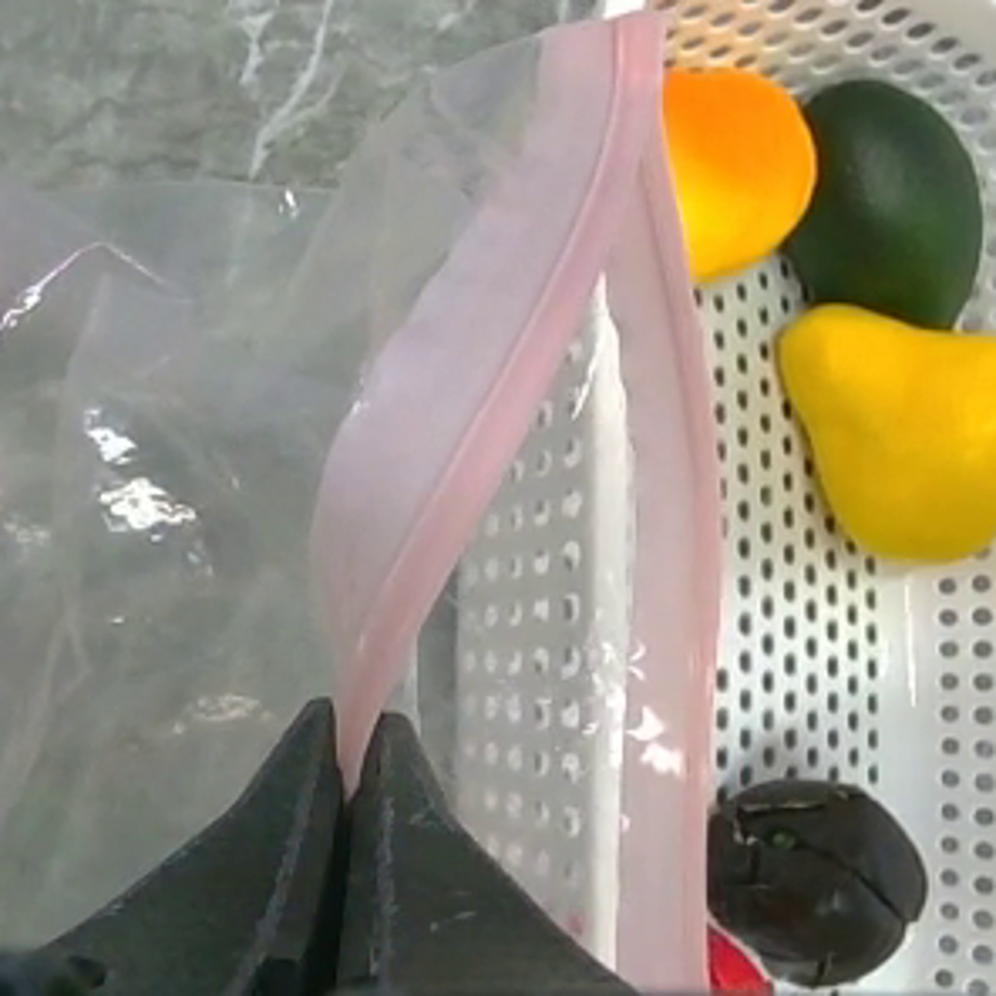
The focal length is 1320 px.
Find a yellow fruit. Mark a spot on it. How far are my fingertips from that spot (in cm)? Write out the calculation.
Where the fingertips would meet: pixel (363, 737), depth ≈ 14.9 cm
Yellow fruit: pixel (933, 422), depth ≈ 39.0 cm
Forward = object depth - fingertip depth = 39.0 - 14.9 = 24.1 cm
Right of the fingertips ≈ 16.0 cm
Down from the fingertips ≈ -6.5 cm
Total distance = √(forward² + right² + down²) = √(24.1² + 16.0² + (-6.5)²) = 29.6 cm
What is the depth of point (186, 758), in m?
0.309
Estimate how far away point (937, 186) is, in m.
0.395
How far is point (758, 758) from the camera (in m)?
0.413
